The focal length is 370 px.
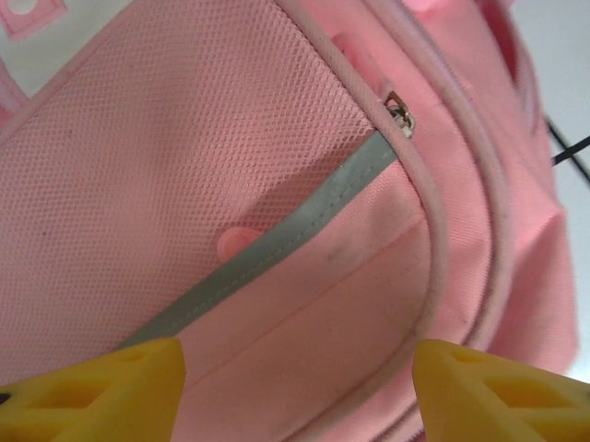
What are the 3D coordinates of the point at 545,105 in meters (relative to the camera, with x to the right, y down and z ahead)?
(0.126, -0.059, 0.180)

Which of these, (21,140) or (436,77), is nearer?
(436,77)

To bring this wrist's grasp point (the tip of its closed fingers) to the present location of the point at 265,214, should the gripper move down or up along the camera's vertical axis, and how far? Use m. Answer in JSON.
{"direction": "up", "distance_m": 0.037}

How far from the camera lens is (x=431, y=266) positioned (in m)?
0.11

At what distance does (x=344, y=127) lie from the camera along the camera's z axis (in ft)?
0.35

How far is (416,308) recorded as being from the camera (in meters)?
0.11

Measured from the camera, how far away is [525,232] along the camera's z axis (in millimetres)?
120

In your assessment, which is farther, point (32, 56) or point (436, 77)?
point (32, 56)

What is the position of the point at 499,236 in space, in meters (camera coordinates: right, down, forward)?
(0.065, 0.004, 0.114)

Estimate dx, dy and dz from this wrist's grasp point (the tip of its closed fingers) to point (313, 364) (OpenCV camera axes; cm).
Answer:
(0.5, 1.1, 2.3)

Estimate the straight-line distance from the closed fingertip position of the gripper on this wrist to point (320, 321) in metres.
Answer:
0.02

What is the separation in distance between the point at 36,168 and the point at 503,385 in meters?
0.16

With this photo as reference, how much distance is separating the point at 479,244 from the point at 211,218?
86mm

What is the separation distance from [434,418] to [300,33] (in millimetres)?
109

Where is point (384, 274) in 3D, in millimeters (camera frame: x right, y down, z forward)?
(28, 16, 111)

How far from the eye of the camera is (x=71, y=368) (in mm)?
74

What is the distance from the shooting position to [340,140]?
4.28 inches

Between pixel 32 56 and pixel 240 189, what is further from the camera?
pixel 32 56

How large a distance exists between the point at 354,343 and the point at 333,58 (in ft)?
0.29

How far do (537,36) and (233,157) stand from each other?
17.4 centimetres

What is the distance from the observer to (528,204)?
0.12 m

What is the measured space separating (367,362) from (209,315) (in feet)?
0.17

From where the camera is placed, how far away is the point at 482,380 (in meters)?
0.07

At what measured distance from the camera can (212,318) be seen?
4.63 inches

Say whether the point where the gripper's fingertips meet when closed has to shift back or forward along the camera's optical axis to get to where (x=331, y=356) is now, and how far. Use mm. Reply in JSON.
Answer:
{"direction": "forward", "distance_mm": 23}
